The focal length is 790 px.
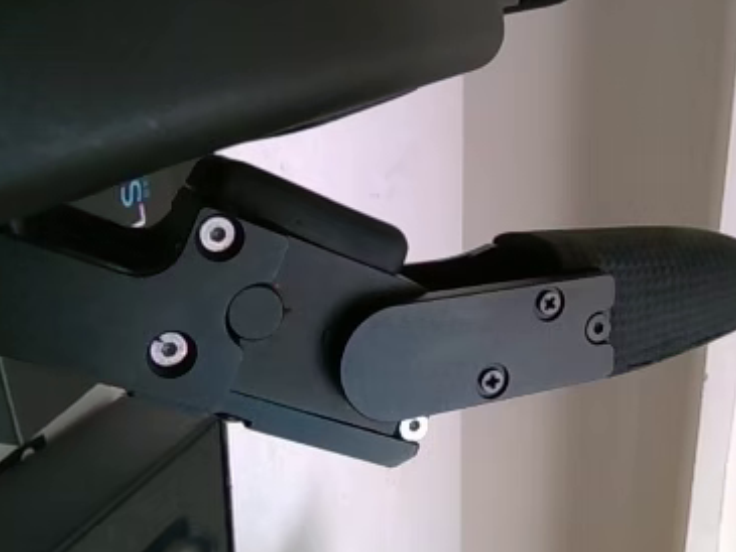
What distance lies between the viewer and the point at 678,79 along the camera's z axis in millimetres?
382

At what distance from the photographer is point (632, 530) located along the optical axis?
0.490m

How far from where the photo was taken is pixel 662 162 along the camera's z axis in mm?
402

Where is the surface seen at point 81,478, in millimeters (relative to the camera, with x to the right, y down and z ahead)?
(-66, 47, 194)

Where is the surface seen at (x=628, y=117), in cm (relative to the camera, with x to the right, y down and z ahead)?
(13.7, -8.4, 40.3)

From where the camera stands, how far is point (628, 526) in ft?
1.607

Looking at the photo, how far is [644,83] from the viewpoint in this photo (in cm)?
39.2

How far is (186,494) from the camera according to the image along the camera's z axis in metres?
0.211

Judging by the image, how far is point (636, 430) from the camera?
45.7 centimetres

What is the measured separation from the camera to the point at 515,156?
1.458 feet

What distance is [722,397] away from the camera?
15.28 inches
